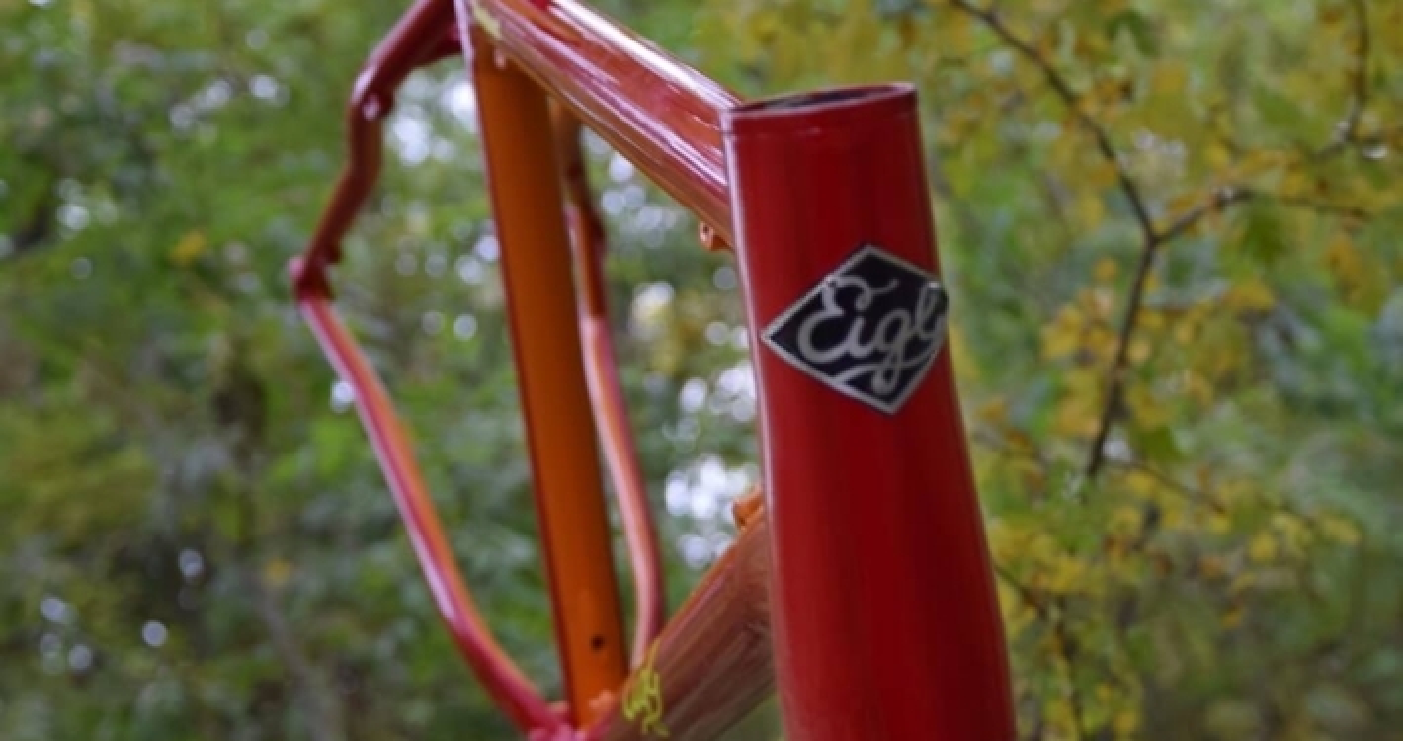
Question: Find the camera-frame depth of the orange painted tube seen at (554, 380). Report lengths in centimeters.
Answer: 175.4 centimeters.

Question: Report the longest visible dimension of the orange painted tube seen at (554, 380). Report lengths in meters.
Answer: 0.440 meters.

